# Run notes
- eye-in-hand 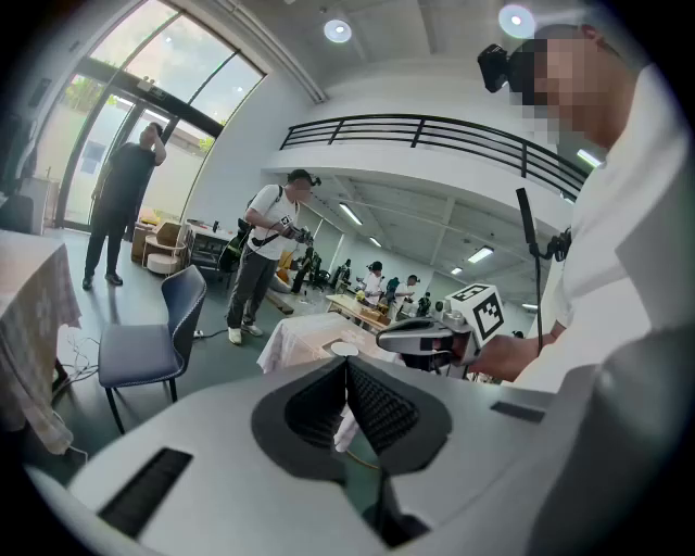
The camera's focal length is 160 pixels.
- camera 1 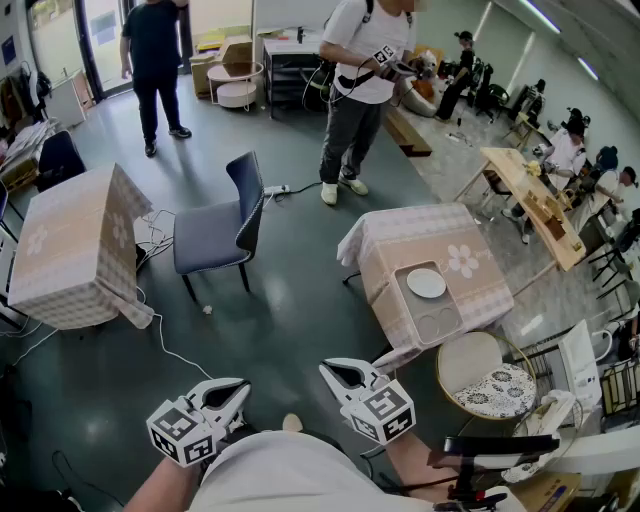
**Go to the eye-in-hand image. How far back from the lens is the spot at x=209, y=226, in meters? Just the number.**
2.30

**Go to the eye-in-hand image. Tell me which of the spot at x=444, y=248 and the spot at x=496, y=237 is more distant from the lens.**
spot at x=444, y=248

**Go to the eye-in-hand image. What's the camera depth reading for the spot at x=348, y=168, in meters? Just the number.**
2.15

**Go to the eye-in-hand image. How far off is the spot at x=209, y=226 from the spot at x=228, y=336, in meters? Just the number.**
2.09

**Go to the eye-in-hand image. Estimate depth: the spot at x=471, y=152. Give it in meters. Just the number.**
1.58

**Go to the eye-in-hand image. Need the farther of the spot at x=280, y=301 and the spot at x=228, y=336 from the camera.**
spot at x=280, y=301

